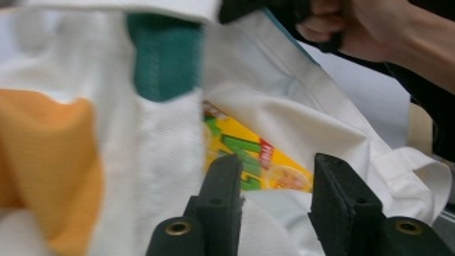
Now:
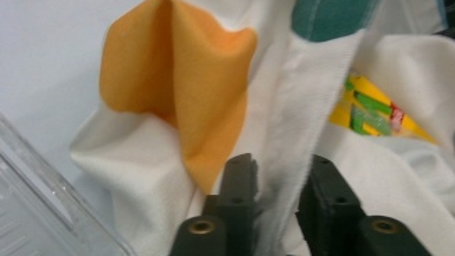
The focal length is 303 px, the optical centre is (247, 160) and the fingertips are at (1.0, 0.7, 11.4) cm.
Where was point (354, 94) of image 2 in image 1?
[221, 138]
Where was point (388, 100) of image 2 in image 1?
[257, 137]
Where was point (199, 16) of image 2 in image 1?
[21, 98]
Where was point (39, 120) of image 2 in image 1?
out of view
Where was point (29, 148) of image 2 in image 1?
out of view
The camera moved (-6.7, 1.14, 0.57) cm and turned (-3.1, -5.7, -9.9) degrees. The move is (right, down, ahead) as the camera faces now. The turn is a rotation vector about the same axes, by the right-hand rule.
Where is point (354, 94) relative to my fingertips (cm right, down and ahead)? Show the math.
In image 1: (221, 138)
Lens distortion: small
Without the rotation = (221, 138) rotated by (3.1, 5.7, 9.9) degrees = (257, 120)
Disparity in x = 257 − 354 = -97 px
Pixels from centre = 257 − 247 = 10 px
Depth = (focal length × move right − pixels from centre × move ahead) / disparity = (303 × (-6.7) − 10 × 0.57) / (-97) = (-2030.1 − 5.7) / (-97) = -2035.8 / (-97) = 21.0 cm
Right of the camera = (x − centre x) × depth / focal length = (354 − 247) × 21.0 / 303 = 7.4 cm
Down from the camera = (y − centre y) × depth / focal length = (94 − 160) × 21.0 / 303 = -4.6 cm
From the fingertips = (right, down, depth) − fingertips = (7.4, -4.6, 21.0) − (1.0, 0.7, 11.4) = (6.4, -5.3, 9.6) cm
Between the fingers? no
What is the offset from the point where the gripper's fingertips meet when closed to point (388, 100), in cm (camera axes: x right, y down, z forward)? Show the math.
In image 1: (257, 137)
Lens distortion: small
Without the rotation = (257, 137) rotated by (3.1, 5.7, 9.9) degrees = (293, 125)
Disparity in x = 293 − 388 = -95 px
Pixels from centre = 293 − 247 = 46 px
Depth = (focal length × move right − pixels from centre × move ahead) / disparity = (303 × (-6.7) − 46 × 0.57) / (-95) = (-2030.1 − 26.22) / (-95) = -2056.32 / (-95) = 21.6 cm
Right of the camera = (x − centre x) × depth / focal length = (388 − 247) × 21.6 / 303 = 10.1 cm
Down from the camera = (y − centre y) × depth / focal length = (100 − 160) × 21.6 / 303 = -4.3 cm
From the fingertips = (right, down, depth) − fingertips = (10.1, -4.3, 21.6) − (1.0, 0.7, 11.4) = (9.1, -5.0, 10.2) cm
Between the fingers? no
